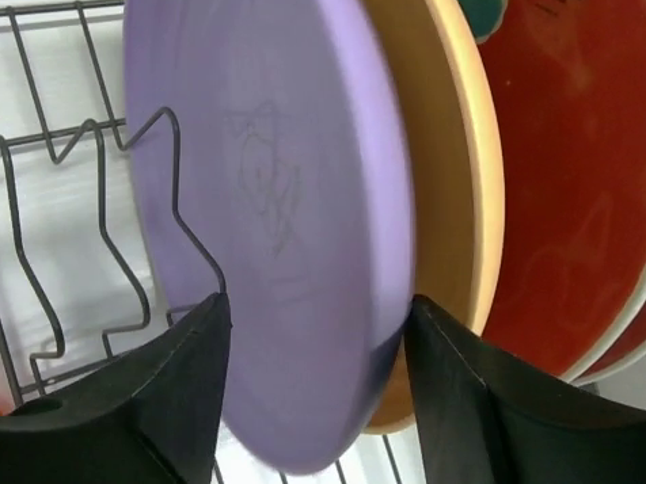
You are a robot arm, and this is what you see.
The z-distance from the camera to the point at x=230, y=27 is 6.5 inches.
The z-distance from the camera to the lavender plate seen at x=277, y=153 is 6.4 inches.
The z-distance from the camera to the pale orange plate seen at x=460, y=153 is 4.7 inches.
The z-distance from the camera to the point at x=196, y=401 is 4.0 inches.
The z-distance from the camera to the dish rack seen at x=19, y=262 is 10.0 inches.
The z-distance from the camera to the point at x=622, y=315 is 5.5 inches.
The picture puts the point at x=510, y=347 at a depth of 6.7 inches.
